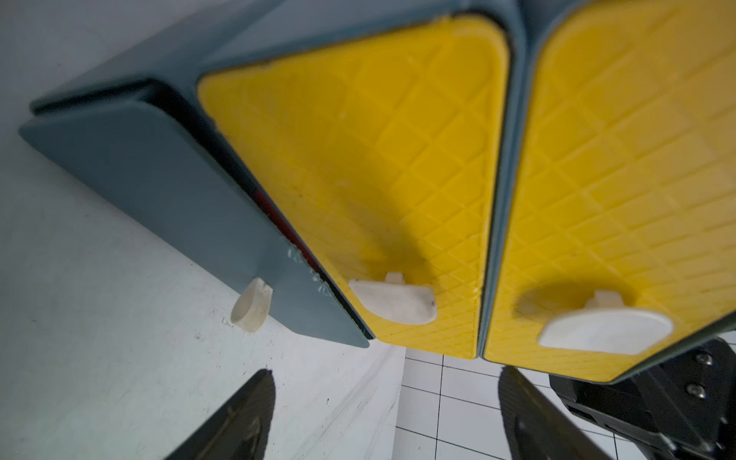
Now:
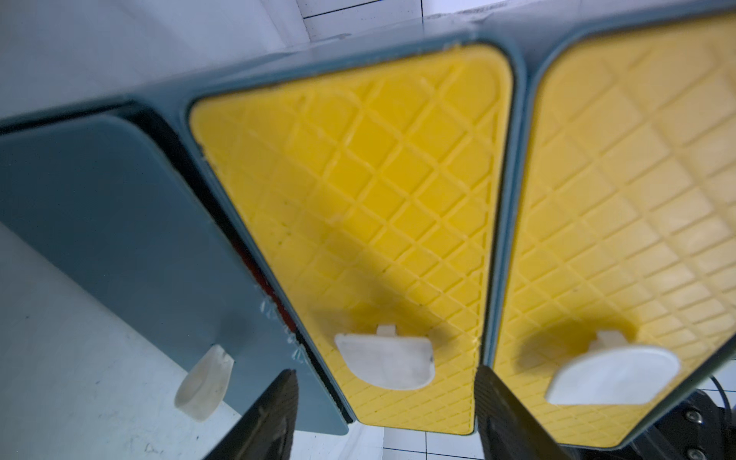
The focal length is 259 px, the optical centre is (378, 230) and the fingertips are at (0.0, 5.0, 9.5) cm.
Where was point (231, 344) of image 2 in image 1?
[269, 276]
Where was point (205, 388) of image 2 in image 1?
[252, 310]
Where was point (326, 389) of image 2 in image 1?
[348, 315]
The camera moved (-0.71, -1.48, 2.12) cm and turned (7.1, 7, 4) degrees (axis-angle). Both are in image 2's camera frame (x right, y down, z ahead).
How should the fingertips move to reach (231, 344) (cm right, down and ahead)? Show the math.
Same point in image 1: (269, 276)
Lens distortion: small, but non-square pixels can throw off triangulation
Estimated depth ≈ 11.1 cm
Right of the camera ≈ -6.3 cm
Down from the camera ≈ 4.6 cm
Offset = (right, down, depth) - fingertips = (-6.3, 4.6, 11.1) - (0.0, 5.0, 9.5) = (-6.3, -0.4, 1.6) cm
Is that point where the fingertips would close? no
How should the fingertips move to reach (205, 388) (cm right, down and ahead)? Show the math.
Same point in image 1: (252, 310)
Lens distortion: small, but non-square pixels can throw off triangulation
Estimated depth ≈ 10.2 cm
Right of the camera ≈ -6.9 cm
Down from the camera ≈ 5.9 cm
Offset = (right, down, depth) - fingertips = (-6.9, 5.9, 10.2) - (0.0, 5.0, 9.5) = (-6.9, 0.9, 0.7) cm
Is that point where the fingertips would close? no
